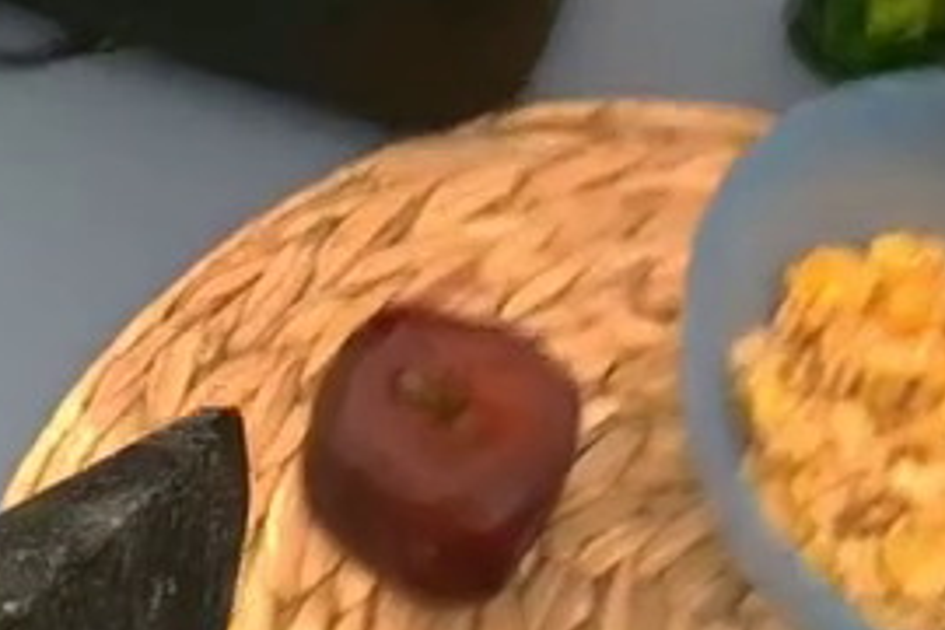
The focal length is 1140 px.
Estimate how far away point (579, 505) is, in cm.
29.6
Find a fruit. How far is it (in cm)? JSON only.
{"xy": [442, 435], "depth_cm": 22.5}
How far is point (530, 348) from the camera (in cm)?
24.3
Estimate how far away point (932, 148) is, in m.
0.32
